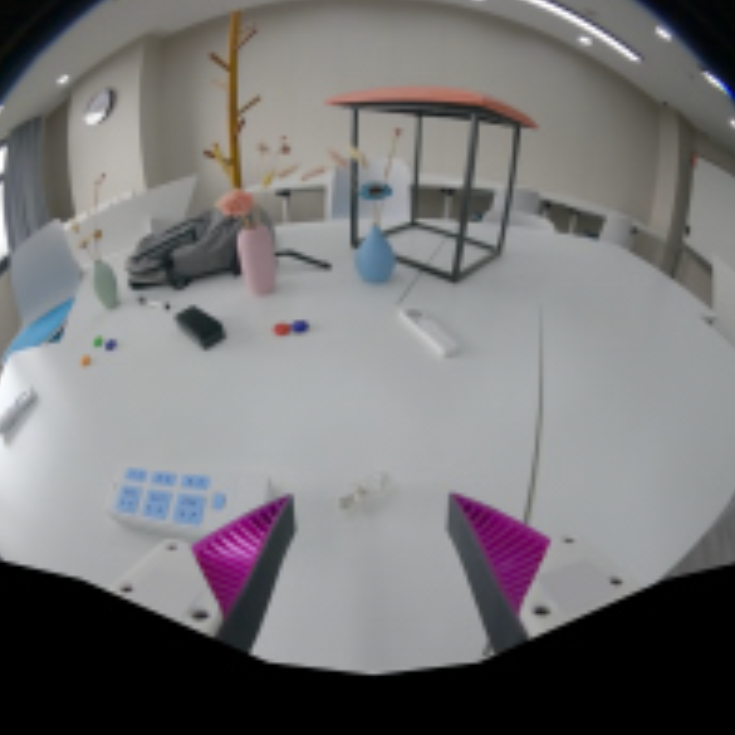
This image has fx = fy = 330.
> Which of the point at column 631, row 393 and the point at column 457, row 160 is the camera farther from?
Farther: the point at column 457, row 160
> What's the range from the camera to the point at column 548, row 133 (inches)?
Roughly 91.3 inches from the viewpoint.
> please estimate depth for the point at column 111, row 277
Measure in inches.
It's about 28.8 inches away.
